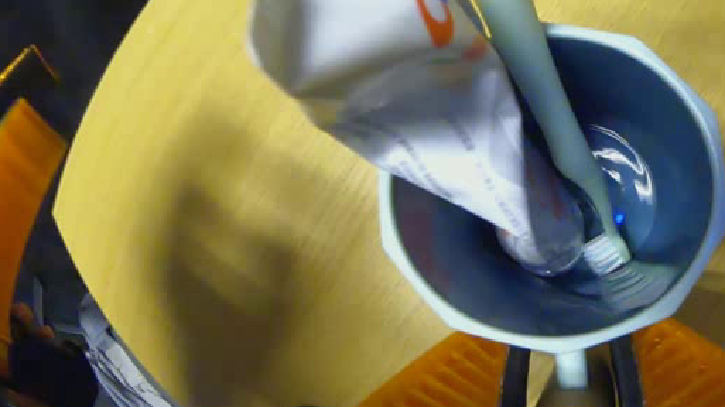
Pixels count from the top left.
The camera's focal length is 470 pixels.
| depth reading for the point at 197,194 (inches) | 12 |
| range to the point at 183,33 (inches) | 13 |
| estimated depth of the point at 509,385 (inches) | 4 |
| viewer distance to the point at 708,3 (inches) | 6 |
